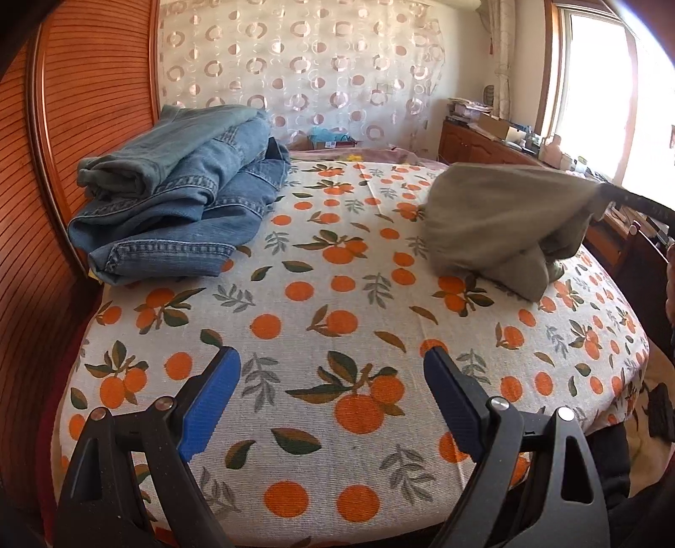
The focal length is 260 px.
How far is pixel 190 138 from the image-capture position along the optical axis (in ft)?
0.573

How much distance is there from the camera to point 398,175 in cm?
38.8

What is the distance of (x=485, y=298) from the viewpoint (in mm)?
198

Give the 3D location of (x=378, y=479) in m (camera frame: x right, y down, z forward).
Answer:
(0.024, 0.099, 0.103)

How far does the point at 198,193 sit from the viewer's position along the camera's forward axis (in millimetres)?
169

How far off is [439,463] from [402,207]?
277mm

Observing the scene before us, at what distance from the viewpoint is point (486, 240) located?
0.669 feet

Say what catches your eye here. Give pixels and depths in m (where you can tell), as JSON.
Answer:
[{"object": "bed", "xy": [338, 295], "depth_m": 0.193}, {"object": "khaki pants", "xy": [498, 219], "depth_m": 0.201}, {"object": "ribbed wooden headboard", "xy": [85, 127]}, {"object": "bright window", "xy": [599, 76]}]

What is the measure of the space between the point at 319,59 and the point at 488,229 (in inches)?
78.91

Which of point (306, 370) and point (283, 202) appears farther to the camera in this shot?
point (283, 202)

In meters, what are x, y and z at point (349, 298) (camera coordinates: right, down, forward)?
(0.014, 0.011, 0.192)

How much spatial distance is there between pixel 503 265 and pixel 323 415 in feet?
0.644

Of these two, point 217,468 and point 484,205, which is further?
point 484,205

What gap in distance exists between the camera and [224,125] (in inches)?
8.37

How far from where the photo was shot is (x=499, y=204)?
210mm

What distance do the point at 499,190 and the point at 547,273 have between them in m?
0.097

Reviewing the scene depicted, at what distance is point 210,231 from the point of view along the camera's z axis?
0.191 metres

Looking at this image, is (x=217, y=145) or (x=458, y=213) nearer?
(x=217, y=145)
